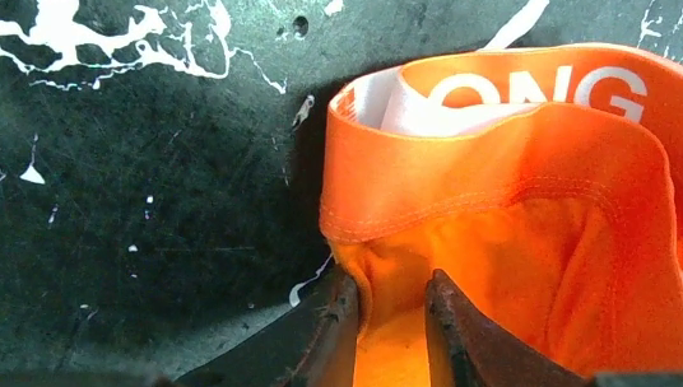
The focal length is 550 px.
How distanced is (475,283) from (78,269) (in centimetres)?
9.6

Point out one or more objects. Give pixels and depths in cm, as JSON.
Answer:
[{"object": "waistband", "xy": [556, 94], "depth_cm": 13.6}]

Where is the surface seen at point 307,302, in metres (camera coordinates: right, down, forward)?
(-0.007, 0.023, 0.115)

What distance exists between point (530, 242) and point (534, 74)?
44 millimetres

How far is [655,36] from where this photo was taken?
155 millimetres

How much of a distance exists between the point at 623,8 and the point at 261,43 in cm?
10.1

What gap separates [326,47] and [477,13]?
0.04 metres

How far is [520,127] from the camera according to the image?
0.13 meters

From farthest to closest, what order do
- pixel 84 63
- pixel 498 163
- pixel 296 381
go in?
pixel 498 163 > pixel 84 63 > pixel 296 381

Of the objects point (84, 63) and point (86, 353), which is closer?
point (84, 63)

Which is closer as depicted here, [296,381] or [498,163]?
[296,381]

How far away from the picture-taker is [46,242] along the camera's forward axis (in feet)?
0.40

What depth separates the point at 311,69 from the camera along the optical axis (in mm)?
126

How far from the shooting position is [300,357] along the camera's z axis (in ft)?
0.28

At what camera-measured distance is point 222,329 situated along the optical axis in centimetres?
14.4

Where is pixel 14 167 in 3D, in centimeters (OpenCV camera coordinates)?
(-6.4, -0.5, 11.5)

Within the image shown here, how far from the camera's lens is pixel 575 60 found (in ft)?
0.44

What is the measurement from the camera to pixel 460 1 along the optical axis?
13.2 cm
